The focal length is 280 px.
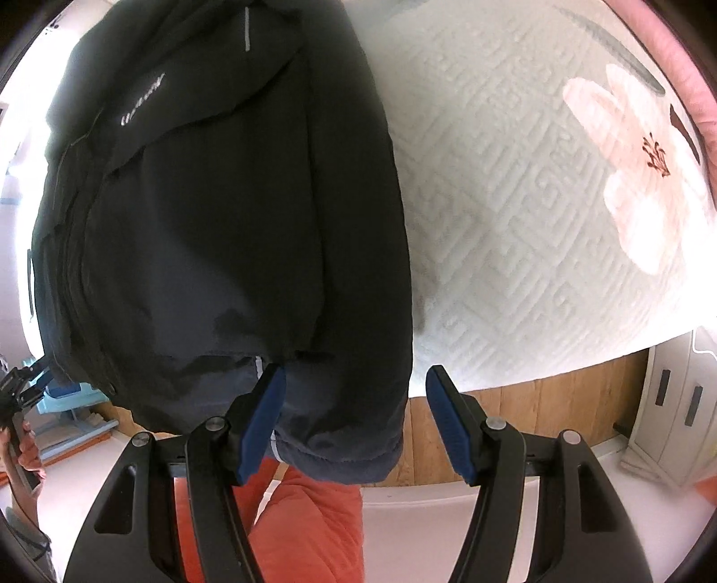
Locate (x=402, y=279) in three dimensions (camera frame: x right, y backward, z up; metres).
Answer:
(0.019, -0.120, 0.008)

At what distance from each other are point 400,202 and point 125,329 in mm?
194

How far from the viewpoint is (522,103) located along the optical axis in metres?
0.108

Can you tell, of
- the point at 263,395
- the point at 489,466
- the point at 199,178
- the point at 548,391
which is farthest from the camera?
the point at 548,391

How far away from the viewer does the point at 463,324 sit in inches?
5.37

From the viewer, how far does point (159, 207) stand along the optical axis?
0.392 feet

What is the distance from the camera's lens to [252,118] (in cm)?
11.6

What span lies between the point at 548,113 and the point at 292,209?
0.158 m

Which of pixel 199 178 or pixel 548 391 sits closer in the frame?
pixel 199 178

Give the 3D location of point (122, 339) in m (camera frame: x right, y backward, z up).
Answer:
(-0.168, -0.142, -0.030)

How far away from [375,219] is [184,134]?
122 mm

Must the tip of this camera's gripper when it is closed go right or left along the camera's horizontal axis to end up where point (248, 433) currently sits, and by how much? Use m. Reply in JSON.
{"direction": "left", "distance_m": 0.034}

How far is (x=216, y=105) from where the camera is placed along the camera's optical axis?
109 millimetres

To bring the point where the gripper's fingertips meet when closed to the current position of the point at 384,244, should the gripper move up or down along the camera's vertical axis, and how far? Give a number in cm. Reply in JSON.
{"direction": "up", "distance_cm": 5.9}

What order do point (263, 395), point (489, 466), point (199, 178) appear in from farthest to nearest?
point (199, 178)
point (263, 395)
point (489, 466)

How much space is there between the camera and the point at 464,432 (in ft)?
0.232

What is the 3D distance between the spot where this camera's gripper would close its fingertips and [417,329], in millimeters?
38

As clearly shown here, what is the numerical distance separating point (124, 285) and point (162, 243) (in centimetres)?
5.7

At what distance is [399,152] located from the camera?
0.408 ft

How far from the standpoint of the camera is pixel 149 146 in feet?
0.379

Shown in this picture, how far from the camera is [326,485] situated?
400 mm

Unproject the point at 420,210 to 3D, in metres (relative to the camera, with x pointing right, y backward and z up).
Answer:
(0.030, -0.127, 0.042)

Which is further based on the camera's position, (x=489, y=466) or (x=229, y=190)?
(x=229, y=190)

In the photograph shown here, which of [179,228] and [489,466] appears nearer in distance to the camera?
[489,466]

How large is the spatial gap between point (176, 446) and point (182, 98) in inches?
6.79

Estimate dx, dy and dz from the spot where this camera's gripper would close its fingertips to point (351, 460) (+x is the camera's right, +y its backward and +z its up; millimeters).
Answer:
(-5, -1, -51)

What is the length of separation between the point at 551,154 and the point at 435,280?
0.333 ft
